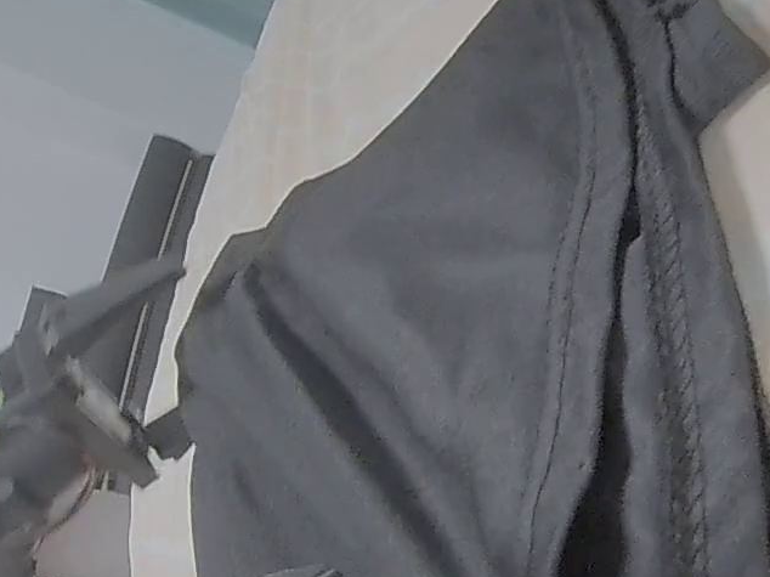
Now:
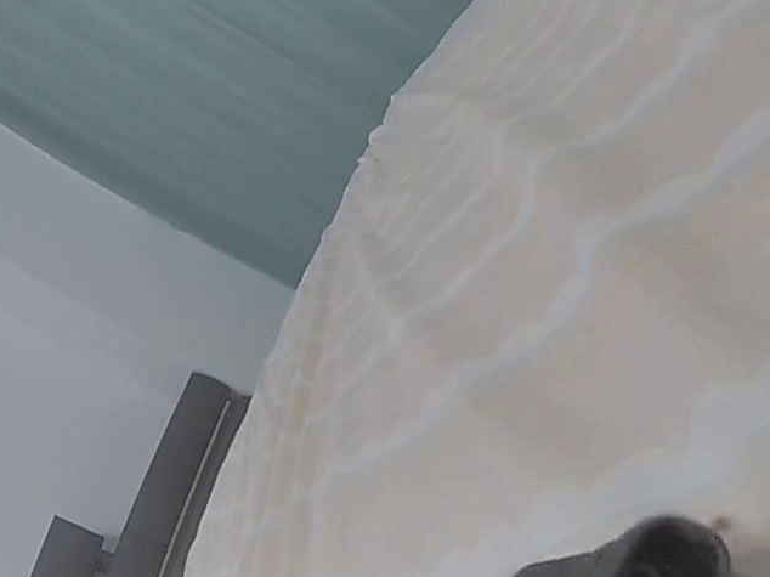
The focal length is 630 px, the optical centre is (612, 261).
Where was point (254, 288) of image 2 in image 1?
[214, 49]
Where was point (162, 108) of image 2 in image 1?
out of view
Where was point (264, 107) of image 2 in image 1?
out of view
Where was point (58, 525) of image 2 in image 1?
[37, 295]
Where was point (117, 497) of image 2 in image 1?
[91, 263]
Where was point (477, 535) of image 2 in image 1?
[480, 7]
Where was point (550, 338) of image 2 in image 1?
out of view
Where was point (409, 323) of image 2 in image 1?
out of view
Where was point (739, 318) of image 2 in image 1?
out of view
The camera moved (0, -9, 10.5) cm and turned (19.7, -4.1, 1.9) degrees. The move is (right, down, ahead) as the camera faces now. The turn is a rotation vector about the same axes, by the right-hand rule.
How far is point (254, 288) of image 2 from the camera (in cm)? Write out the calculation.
Match in image 1: (214, 49)
Lens distortion: too large to triangulate
Estimated depth ≈ 216.8 cm
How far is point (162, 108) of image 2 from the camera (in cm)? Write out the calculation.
Match in image 1: out of view, so can't triangulate
Estimated depth ≈ 170.2 cm
